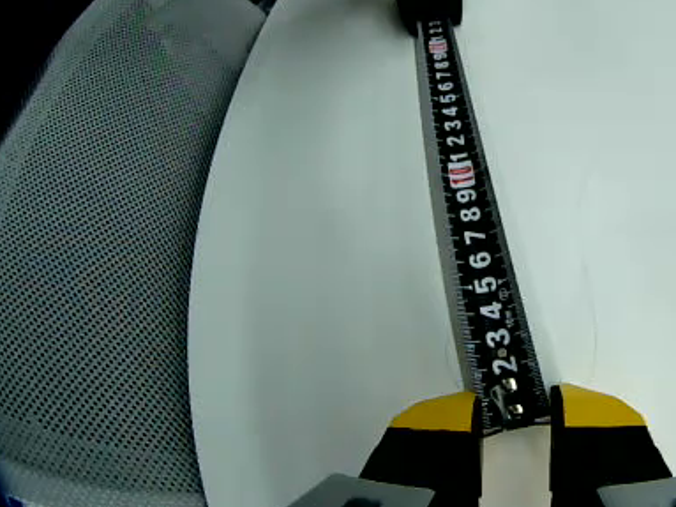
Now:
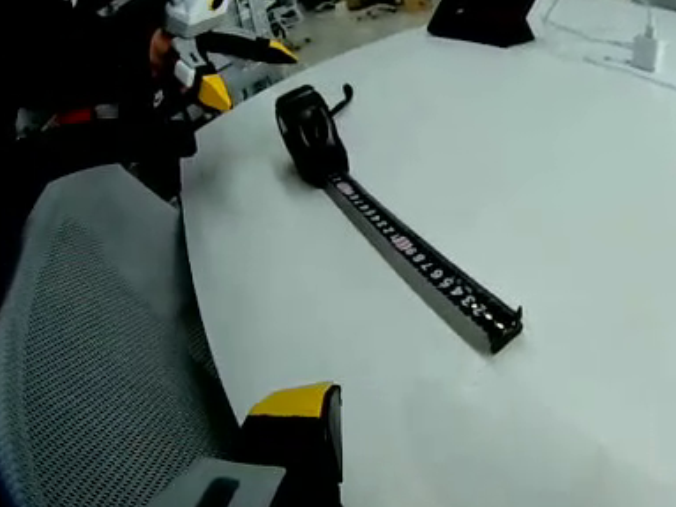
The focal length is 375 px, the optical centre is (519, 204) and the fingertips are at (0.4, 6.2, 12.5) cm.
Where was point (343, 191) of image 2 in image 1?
[431, 50]
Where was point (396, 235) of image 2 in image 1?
[456, 134]
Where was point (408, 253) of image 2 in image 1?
[452, 166]
